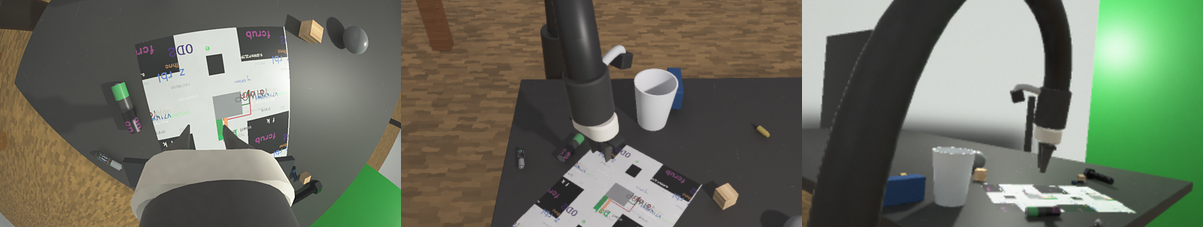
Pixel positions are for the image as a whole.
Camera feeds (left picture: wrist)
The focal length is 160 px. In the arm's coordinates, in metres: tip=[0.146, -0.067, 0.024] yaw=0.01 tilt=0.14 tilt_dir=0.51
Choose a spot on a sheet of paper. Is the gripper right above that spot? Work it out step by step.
Sheet of paper: pixel (219, 87)
Spot straight below the gripper: (197, 109)
Offset right in the picture ≈ 0.029 m
Offset up in the picture ≈ 0.029 m
Picture right, in the arm's axes = (cos(yaw), sin(yaw)) = (cos(0.01), sin(0.01)) = (1.000, 0.010)
Picture up, in the arm's axes = (-sin(yaw), cos(yaw)) = (-0.010, 1.000)
Move = offset right × picture right + offset up × picture up = 0.029 × (1.000, 0.010) + 0.029 × (-0.010, 1.000) = (0.029, 0.029) m
Goal = tip + move = (0.146, -0.067) + (0.029, 0.029) = (0.175, -0.038) m
Length of the move = √(0.029² + 0.029²) = 0.041 m
Lined up (within 0.02 m)? 0.041 ≥ 0.02, so no
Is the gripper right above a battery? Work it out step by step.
Battery: pixel (126, 108)
Spot straight below the gripper: (197, 109)
Offset right in the picture ≈ -0.089 m
Offset up in the picture ≈ 0.010 m
Picture right, in the arm's axes = (cos(yaw), sin(yaw)) = (cos(0.01), sin(0.01)) = (1.000, 0.010)
Picture up, in the arm's axes = (-sin(yaw), cos(yaw)) = (-0.010, 1.000)
Move = offset right × picture right + offset up × picture up = -0.089 × (1.000, 0.010) + 0.010 × (-0.010, 1.000) = (-0.089, 0.009) m
Goal = tip + move = (0.146, -0.067) + (-0.089, 0.009) = (0.057, -0.058) m
Length of the move = √((-0.089)² + 0.009²) = 0.089 m
Lined up (within 0.02 m)? 0.089 ≥ 0.02, so no
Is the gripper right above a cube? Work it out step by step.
Cube: pixel (311, 31)
Spot straight below the gripper: (197, 109)
Offset right in the picture ≈ 0.160 m
Offset up in the picture ≈ 0.120 m
Picture right, in the arm's axes = (cos(yaw), sin(yaw)) = (cos(0.01), sin(0.01)) = (1.000, 0.010)
Picture up, in the arm's axes = (-sin(yaw), cos(yaw)) = (-0.010, 1.000)
Move = offset right × picture right + offset up × picture up = 0.160 × (1.000, 0.010) + 0.120 × (-0.010, 1.000) = (0.159, 0.122) m
Goal = tip + move = (0.146, -0.067) + (0.159, 0.122) = (0.305, 0.055) m
Length of the move = √(0.159² + 0.122²) = 0.200 m
Lined up (within 0.02 m)? 0.200 ≥ 0.02, so no
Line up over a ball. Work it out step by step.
Ball: pixel (355, 40)
Spot straight below the gripper: (197, 109)
Offset right in the picture ≈ 0.273 m
Offset up in the picture ≈ 0.135 m
Picture right, in the arm's axes = (cos(yaw), sin(yaw)) = (cos(0.01), sin(0.01)) = (1.000, 0.010)
Picture up, in the arm's axes = (-sin(yaw), cos(yaw)) = (-0.010, 1.000)
Move = offset right × picture right + offset up × picture up = 0.273 × (1.000, 0.010) + 0.135 × (-0.010, 1.000) = (0.272, 0.138) m
Goal = tip + move = (0.146, -0.067) + (0.272, 0.138) = (0.418, 0.071) m
Length of the move = √(0.272² + 0.138²) = 0.305 m
Lined up already (within 0.02 m)? 0.305 ≥ 0.02, so no
